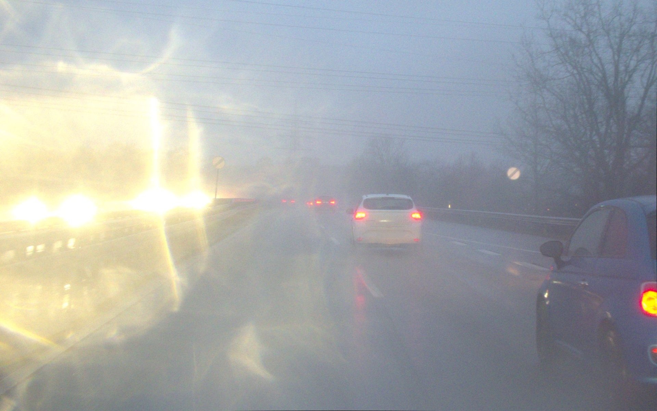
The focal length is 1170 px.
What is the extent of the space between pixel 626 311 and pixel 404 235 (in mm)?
20449

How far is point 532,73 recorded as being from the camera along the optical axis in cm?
5371

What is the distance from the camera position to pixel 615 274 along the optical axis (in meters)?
6.82

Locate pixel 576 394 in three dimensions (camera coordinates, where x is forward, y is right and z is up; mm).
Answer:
(6892, 1472, -1125)

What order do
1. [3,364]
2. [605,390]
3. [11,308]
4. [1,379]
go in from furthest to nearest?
[11,308], [3,364], [1,379], [605,390]

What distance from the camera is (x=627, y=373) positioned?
6.69 meters

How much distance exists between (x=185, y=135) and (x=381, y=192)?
27.3 meters

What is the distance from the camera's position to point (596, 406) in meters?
6.73

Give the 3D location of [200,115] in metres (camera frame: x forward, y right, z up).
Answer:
(53.15, -5.70, 3.84)

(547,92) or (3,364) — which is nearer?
(3,364)

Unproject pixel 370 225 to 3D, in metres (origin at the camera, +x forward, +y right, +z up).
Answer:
(27.33, 1.03, -0.57)

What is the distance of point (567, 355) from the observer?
22.4ft

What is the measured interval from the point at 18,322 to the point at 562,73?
142 feet

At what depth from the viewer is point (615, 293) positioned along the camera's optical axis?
6.97 metres

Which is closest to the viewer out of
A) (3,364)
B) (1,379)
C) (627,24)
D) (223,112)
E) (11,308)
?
(1,379)

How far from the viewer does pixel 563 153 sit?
176 ft

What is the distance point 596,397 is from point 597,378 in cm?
11

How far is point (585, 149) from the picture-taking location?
5355cm

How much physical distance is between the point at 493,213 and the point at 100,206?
70.8ft

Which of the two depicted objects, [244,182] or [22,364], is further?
[244,182]

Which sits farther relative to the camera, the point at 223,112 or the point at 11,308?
the point at 223,112

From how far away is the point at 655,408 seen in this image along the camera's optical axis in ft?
22.0

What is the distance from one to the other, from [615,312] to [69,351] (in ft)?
19.0
